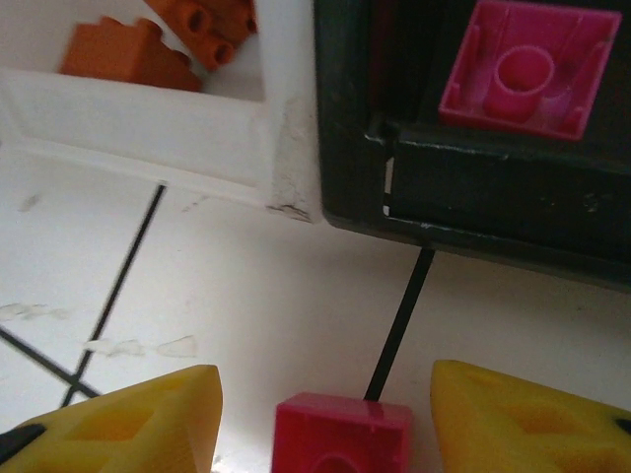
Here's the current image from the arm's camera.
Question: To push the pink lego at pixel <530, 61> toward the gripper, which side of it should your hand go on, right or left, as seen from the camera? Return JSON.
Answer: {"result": "right"}

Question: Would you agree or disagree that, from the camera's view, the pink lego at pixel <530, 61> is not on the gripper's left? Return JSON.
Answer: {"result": "agree"}

